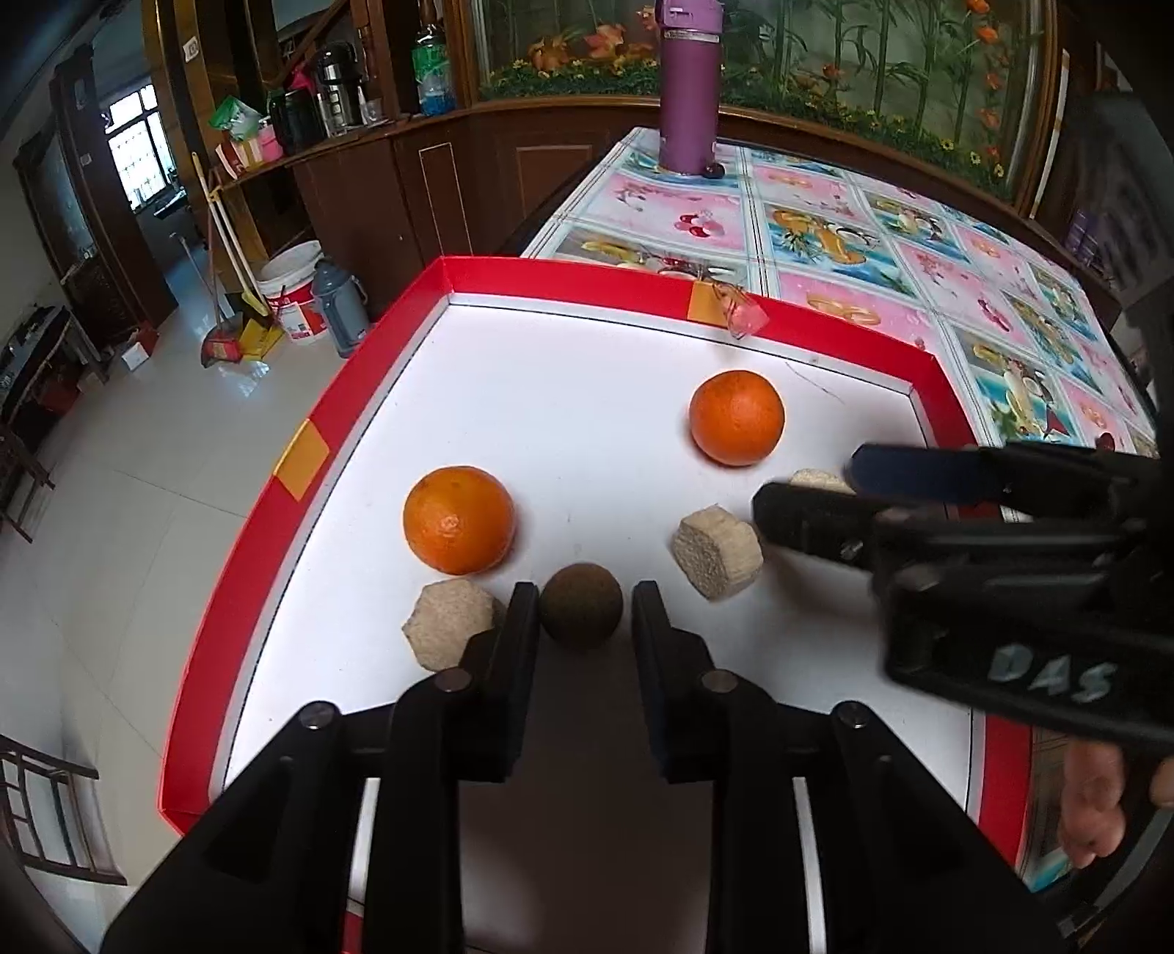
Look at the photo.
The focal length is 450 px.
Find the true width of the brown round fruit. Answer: About 0.8 in
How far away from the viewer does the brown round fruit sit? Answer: About 4.1 in
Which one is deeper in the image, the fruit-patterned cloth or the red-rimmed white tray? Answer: The fruit-patterned cloth
